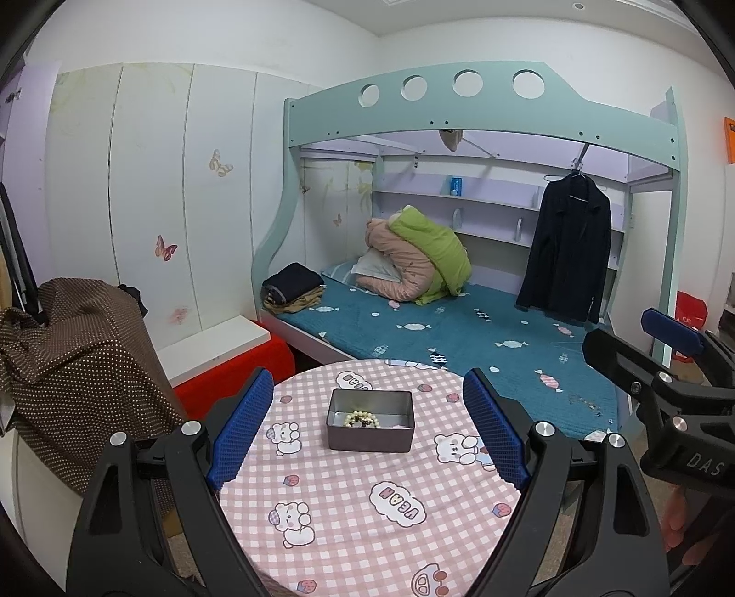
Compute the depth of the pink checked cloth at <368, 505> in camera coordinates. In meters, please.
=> about 0.33 metres
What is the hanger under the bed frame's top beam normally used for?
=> It is normally used for hanging up clothes.
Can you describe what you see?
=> I see a bedroom with a round table under a pink checked cloth, an open grey box holding a beaded item, and behind it a bed with teal bedding, folded clothes and a hanging dark shirt, with dark gripper jaws in the foreground.
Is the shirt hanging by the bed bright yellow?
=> No, it's black.
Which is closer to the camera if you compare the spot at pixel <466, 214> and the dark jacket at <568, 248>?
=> the dark jacket at <568, 248>
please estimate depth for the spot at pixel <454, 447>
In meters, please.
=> about 0.44 metres
